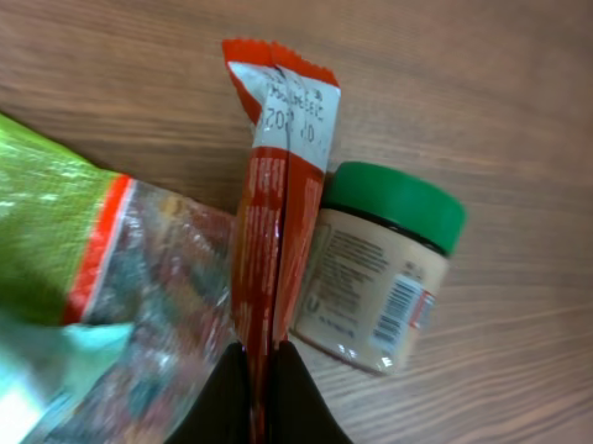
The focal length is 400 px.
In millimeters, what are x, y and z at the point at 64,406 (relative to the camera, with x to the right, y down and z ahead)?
(-72, 57, 117)

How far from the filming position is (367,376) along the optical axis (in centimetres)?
26.9

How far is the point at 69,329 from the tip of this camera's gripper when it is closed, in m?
0.080

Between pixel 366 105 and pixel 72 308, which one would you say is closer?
pixel 72 308

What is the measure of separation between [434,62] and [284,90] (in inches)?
7.59

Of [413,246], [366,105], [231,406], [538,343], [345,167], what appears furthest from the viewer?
[538,343]

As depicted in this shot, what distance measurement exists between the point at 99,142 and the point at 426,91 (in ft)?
0.633

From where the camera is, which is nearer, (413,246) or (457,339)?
(413,246)

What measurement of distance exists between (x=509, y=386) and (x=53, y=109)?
418mm

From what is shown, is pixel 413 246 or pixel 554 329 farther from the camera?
pixel 554 329

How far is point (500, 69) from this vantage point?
28.9 cm

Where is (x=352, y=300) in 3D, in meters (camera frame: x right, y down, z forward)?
(0.023, 0.032, 0.168)

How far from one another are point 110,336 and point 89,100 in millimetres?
91

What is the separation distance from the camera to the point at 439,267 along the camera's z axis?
0.586 feet

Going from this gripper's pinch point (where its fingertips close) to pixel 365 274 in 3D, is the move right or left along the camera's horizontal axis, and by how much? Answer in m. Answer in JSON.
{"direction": "right", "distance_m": 0.037}

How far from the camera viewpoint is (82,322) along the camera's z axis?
148 mm

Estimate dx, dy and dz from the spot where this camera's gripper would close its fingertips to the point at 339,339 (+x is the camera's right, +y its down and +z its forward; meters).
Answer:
(0.026, 0.015, 0.072)

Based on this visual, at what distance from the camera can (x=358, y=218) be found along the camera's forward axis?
17.5cm

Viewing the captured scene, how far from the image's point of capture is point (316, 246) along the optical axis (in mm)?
181

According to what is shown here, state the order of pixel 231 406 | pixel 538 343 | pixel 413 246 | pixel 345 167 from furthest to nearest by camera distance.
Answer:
pixel 538 343
pixel 345 167
pixel 413 246
pixel 231 406

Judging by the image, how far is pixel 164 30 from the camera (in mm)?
162

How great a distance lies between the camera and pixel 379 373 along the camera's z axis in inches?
6.92

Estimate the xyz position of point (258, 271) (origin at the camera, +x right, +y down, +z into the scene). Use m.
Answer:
(-0.008, 0.011, 0.087)

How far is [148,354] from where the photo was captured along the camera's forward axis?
158 millimetres

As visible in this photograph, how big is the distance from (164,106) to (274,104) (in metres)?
0.094

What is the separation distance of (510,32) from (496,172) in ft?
0.316

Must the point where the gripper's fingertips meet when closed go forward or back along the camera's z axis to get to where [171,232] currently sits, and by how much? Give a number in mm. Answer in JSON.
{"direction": "forward", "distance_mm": 64}
